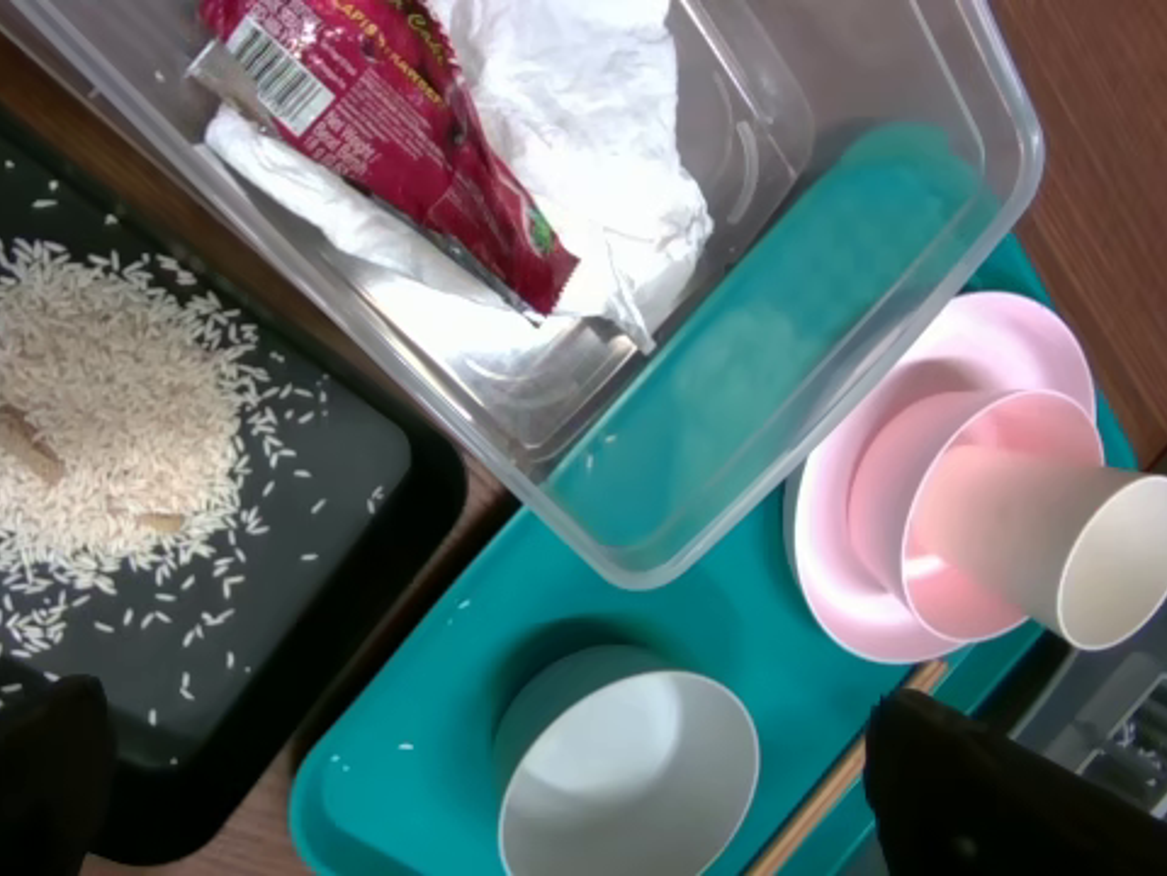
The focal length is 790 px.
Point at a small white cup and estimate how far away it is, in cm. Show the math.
Location: (1066, 534)
Edges: (1037, 619), (1064, 463)
Span in the image = √((1064 − 1037)² + (619 − 463)²) = 158 px
Actual span ≈ 6.6 cm
Distance from the camera = focal length × actual span / span in the image = 790 × 6.6 / 158 = 33.0 cm
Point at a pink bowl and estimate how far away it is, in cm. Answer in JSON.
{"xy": [1029, 422], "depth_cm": 35.6}
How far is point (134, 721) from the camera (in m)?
0.298
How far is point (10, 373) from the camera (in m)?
0.252
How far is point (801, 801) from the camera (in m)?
0.434
